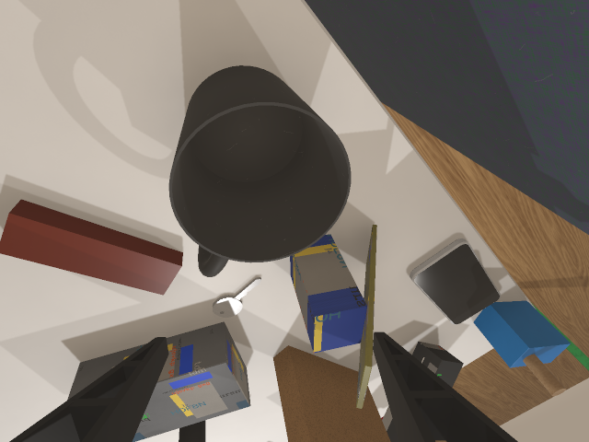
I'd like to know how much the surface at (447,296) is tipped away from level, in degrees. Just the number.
0
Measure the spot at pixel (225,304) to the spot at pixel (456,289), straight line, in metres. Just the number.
0.258
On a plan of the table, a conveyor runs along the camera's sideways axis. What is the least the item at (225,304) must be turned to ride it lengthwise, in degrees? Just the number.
42
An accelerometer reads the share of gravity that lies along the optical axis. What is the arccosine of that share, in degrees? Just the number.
38
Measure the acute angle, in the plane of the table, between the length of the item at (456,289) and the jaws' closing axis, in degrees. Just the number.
52
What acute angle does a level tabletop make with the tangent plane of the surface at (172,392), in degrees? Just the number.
0
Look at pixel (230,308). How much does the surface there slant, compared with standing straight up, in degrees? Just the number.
90
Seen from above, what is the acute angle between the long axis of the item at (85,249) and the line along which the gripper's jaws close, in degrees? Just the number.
37
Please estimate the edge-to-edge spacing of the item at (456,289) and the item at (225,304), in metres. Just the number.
0.160
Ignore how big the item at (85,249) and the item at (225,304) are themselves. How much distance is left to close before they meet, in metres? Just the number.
0.051
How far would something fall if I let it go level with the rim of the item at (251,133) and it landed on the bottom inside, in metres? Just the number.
0.082
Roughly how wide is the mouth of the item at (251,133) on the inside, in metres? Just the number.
0.079
